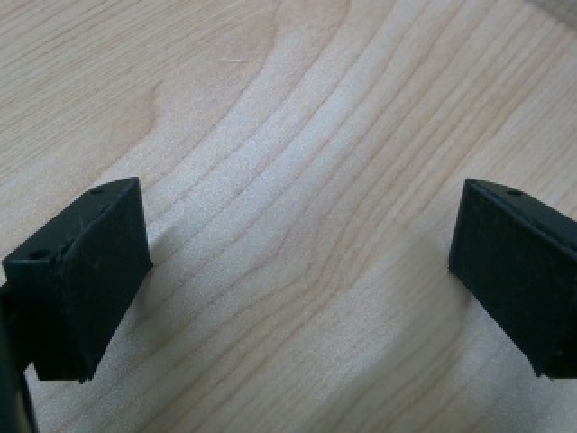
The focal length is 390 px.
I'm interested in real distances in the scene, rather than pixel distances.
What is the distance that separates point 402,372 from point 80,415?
0.247 feet

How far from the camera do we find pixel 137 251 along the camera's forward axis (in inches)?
3.37

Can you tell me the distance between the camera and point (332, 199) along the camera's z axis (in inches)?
4.35

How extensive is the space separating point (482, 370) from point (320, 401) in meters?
0.04

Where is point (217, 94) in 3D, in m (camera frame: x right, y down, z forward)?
(-0.023, -0.038, 0.123)

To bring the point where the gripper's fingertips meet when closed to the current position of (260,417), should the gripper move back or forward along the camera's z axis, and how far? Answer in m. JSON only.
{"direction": "back", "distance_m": 0.019}

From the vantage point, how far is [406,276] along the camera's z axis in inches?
4.06

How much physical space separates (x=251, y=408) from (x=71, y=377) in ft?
0.14

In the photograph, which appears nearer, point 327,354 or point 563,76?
point 327,354

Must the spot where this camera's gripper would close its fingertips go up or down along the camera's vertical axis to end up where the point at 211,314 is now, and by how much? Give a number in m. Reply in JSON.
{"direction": "down", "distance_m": 0.029}

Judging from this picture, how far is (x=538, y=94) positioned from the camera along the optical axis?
0.419 ft

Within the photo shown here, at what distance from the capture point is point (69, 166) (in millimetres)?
111

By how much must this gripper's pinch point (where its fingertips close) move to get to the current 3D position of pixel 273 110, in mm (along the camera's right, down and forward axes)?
(-6, -28, 13)

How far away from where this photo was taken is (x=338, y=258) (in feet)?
0.34

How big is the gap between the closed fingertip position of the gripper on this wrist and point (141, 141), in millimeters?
49

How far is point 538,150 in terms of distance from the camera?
11.9 cm

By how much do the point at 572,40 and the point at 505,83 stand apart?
33 mm

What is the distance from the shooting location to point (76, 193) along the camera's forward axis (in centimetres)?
10.7

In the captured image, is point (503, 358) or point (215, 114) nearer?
point (503, 358)

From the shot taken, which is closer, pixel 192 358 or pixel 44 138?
pixel 192 358

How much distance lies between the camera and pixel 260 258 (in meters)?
0.10

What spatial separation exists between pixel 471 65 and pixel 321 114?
55 mm

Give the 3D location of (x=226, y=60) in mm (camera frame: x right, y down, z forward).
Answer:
(-21, -51, 128)

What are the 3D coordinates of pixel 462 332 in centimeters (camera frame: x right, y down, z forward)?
(4.3, 2.9, 9.8)

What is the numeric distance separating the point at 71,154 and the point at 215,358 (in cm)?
7.2
